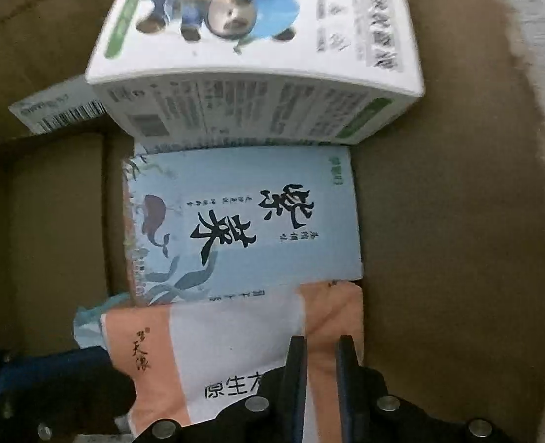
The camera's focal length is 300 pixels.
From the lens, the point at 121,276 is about 19 cm away.
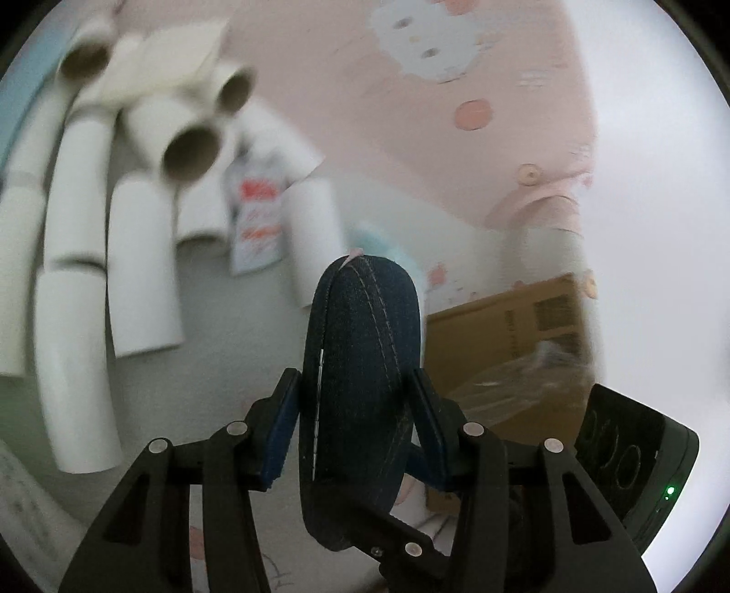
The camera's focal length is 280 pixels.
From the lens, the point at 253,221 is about 18 cm away.
